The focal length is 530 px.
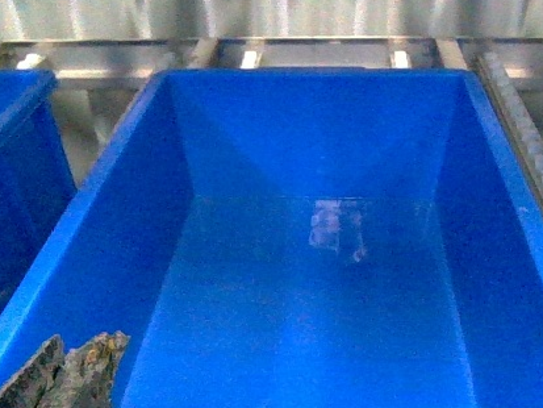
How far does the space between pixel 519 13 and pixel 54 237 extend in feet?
3.353

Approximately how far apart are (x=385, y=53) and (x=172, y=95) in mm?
609

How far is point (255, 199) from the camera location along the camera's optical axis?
2.308 feet

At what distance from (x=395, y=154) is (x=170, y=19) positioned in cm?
74.0

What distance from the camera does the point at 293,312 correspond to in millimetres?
534

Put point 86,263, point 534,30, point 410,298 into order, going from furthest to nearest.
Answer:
1. point 534,30
2. point 410,298
3. point 86,263

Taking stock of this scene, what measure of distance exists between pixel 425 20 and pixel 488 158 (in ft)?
2.355

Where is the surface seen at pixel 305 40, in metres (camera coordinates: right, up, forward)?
(0.075, 0.353, 1.155)

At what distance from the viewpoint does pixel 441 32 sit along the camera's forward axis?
3.609ft

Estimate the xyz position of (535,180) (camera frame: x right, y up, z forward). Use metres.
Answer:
(0.326, 0.028, 0.632)

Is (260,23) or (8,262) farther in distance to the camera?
(260,23)

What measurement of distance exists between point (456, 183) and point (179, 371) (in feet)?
1.148

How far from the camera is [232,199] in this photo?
707 millimetres

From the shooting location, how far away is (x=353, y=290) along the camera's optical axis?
55.6 centimetres

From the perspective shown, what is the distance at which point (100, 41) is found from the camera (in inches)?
47.53

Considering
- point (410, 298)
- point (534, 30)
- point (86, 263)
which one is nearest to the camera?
point (86, 263)

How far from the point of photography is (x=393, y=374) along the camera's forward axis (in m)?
0.464

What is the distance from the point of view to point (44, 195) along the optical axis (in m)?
0.632

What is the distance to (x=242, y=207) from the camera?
0.692 metres

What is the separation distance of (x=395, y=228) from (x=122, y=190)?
1.081 ft

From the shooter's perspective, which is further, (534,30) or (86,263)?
(534,30)

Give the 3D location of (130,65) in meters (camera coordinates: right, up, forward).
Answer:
(-0.297, 0.292, 1.139)
